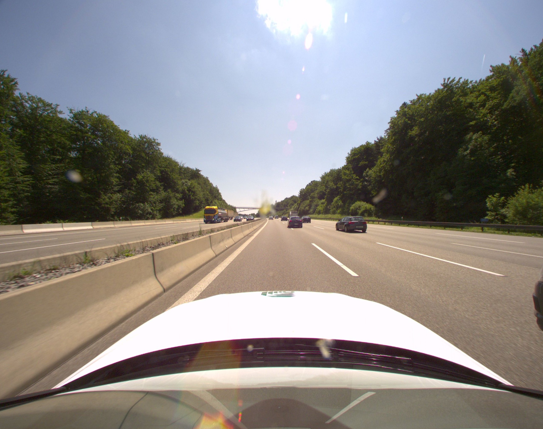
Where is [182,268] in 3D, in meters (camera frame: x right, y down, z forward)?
(-2.22, 1.34, 5.14)

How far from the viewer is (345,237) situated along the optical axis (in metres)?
13.8

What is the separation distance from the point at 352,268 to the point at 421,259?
2858 millimetres

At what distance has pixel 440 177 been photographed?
3608cm

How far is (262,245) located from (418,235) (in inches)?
480

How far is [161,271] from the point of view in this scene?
14.3ft

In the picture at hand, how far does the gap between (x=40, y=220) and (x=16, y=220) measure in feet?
1.76

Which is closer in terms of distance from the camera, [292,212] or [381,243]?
[381,243]

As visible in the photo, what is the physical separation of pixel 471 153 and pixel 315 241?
3474cm

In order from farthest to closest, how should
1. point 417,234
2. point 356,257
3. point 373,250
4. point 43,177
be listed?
point 43,177
point 417,234
point 373,250
point 356,257

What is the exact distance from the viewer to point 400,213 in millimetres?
51318

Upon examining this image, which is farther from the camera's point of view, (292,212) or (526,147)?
(292,212)

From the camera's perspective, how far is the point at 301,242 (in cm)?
1135

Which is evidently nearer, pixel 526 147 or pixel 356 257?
pixel 356 257

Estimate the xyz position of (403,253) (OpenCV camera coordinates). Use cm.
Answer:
(509, 150, 779)

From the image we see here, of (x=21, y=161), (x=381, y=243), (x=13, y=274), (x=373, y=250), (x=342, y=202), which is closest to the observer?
(x=13, y=274)

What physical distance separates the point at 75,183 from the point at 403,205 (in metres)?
79.6

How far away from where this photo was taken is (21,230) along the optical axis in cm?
541

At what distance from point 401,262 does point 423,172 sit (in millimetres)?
42924

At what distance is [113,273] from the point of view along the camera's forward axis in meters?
3.11

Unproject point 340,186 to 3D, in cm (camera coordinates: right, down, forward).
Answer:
(2707, -1091, 7908)

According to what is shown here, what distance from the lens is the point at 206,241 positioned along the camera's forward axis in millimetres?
7199

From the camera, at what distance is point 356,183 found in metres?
65.3
